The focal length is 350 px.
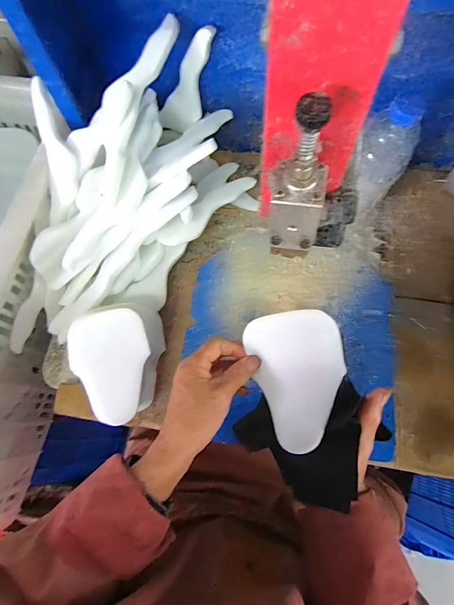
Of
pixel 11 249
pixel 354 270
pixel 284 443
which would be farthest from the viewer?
pixel 354 270

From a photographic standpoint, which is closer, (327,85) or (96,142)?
(327,85)

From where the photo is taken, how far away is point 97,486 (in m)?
0.32

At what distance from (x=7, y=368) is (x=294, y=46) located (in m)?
0.60

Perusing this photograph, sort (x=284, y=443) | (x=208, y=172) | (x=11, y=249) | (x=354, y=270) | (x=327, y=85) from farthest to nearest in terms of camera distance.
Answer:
(x=208, y=172) → (x=354, y=270) → (x=11, y=249) → (x=284, y=443) → (x=327, y=85)

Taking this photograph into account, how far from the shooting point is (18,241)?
487mm

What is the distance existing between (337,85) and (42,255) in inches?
18.07

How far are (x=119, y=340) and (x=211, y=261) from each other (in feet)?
0.65

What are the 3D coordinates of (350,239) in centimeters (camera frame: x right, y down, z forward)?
(20.1, -10.3, 56.7)

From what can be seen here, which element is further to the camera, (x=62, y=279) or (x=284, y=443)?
(x=62, y=279)

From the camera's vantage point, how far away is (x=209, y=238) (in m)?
0.58

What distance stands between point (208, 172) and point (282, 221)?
405 millimetres

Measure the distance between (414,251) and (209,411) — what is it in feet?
1.39

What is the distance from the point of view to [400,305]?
0.52m

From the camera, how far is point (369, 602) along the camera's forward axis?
1.044 ft

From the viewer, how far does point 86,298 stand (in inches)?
19.88

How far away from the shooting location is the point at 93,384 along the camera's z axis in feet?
1.46

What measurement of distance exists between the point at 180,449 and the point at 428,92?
0.56m

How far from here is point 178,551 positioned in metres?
0.38

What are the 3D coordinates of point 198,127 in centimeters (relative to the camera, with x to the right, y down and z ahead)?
(-4.5, -28.0, 55.7)

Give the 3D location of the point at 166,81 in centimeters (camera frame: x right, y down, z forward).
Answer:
(-9.5, -34.6, 54.4)

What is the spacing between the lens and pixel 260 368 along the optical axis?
0.38 meters

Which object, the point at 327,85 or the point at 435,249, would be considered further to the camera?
the point at 435,249
